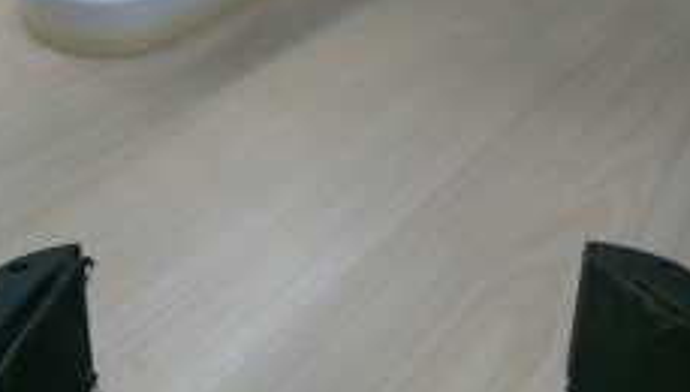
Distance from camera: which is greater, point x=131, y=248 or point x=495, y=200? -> Point x=495, y=200.
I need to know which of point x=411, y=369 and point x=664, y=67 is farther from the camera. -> Point x=664, y=67.
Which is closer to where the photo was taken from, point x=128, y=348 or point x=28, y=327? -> Point x=28, y=327.
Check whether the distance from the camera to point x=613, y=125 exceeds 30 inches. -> Nope.
